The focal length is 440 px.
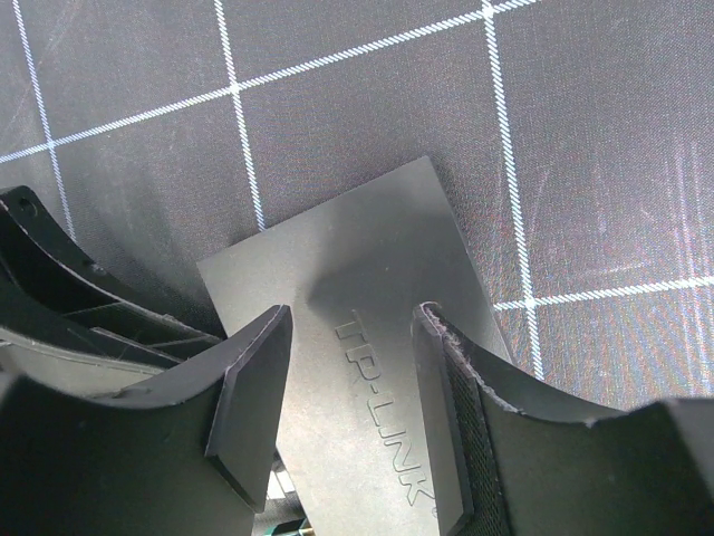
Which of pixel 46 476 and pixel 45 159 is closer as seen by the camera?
pixel 46 476

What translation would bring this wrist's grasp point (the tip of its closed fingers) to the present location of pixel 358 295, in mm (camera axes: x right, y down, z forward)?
(3, -8, 8)

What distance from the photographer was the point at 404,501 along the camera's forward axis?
6.50 inches

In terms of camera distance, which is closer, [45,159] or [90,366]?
[90,366]

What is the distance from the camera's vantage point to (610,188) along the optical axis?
0.505ft

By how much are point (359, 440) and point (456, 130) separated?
0.123 metres

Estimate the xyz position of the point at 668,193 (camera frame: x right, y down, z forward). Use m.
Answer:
(0.107, -0.026, 0.150)

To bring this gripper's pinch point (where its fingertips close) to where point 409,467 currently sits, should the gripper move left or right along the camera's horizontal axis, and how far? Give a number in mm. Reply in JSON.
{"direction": "right", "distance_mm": 22}

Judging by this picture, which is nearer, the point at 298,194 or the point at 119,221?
the point at 298,194

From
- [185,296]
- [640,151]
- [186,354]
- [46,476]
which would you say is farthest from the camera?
[185,296]

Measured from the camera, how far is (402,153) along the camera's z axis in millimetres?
171

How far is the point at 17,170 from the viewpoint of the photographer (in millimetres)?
220

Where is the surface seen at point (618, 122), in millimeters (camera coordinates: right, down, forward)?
(90, -50, 150)

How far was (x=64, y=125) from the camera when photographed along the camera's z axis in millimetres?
209

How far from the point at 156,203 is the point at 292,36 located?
96 millimetres

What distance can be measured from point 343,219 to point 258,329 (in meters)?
0.055

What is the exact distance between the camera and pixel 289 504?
207mm

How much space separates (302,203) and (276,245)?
0.094 feet

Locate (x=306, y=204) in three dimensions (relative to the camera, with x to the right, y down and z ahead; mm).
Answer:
(-22, -26, 184)

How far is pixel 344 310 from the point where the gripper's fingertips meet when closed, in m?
0.011

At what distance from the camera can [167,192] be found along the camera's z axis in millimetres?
200

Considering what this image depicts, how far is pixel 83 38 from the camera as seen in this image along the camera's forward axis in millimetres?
200

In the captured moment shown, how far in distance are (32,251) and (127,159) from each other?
0.207ft

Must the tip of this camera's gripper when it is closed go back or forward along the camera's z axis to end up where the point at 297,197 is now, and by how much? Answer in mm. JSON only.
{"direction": "forward", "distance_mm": 35}

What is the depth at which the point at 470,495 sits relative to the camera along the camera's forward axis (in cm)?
8.1

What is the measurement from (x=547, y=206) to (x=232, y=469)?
0.136 m

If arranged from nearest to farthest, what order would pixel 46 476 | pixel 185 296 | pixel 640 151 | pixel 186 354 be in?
pixel 46 476
pixel 640 151
pixel 186 354
pixel 185 296
